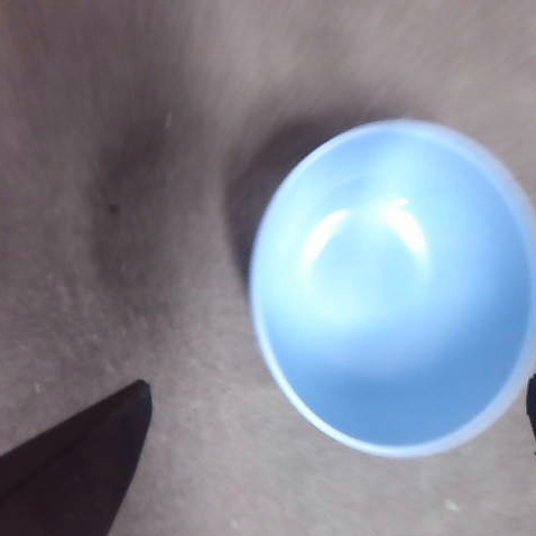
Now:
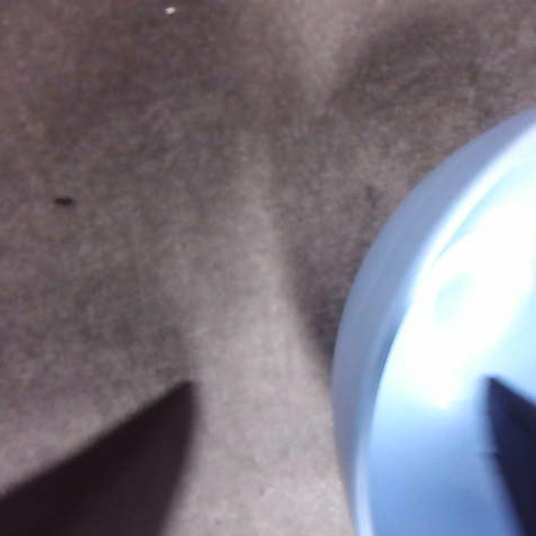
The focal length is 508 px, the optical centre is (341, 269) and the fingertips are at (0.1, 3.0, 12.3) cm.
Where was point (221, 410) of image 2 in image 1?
[196, 333]
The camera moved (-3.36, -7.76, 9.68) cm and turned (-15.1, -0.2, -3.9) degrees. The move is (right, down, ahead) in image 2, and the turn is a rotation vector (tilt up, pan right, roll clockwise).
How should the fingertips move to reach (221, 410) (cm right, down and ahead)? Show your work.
Match in image 1: (196, 333)
Lens distortion: small
With the camera's turn undone = (196, 333) rotated by (15.1, 0.2, 3.9) degrees = (198, 188)
Disparity in y = 188 - 410 = -222 px
Pixels from centre = 188 - 269 = -81 px
Depth = (focal length * move down - pixels from centre * move ahead) / disparity = (508 * (-7.76) - (-81) * 9.68) / (-222) = (-3942.08 - (-784.08)) / (-222) = -3158 / (-222) = 14.2 cm
Right of the camera = (x - centre x) * depth / focal length = (221 - 341) * 14.2 / 508 = -3.4 cm
Down from the camera = (y - centre y) * depth / focal length = (410 - 269) * 14.2 / 508 = 3.9 cm
From the fingertips = (right, down, depth) - fingertips = (-3.4, 3.9, 14.2) - (0.1, 3.0, 12.3) = (-3.5, 0.9, 1.9) cm
Would the fingertips close on that exact spot? maybe
